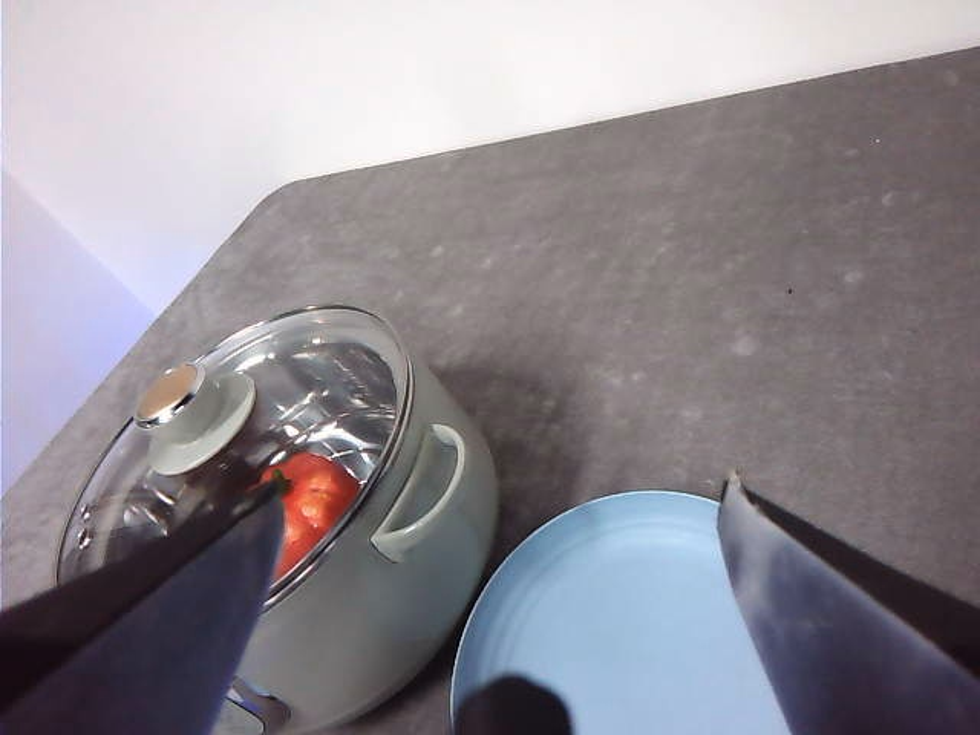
The side-to-side move that centers the gripper on the lid is 5.1 inches to the left.
The side of the gripper that the blue plate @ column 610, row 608 is on is the right.
In tool coordinates, the vertical delta from the gripper's pointing axis to the blue plate is 7.7 inches down.
